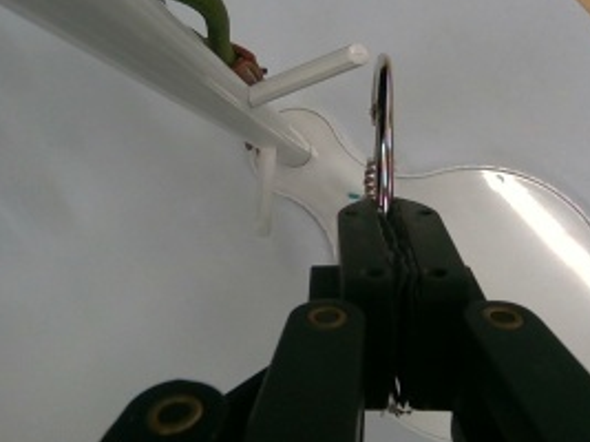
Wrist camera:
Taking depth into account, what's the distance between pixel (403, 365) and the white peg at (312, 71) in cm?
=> 10.4 cm.
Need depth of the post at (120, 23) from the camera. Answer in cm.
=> 10.7 cm.
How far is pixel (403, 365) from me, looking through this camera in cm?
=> 8.4 cm.
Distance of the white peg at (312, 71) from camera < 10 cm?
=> Nope.
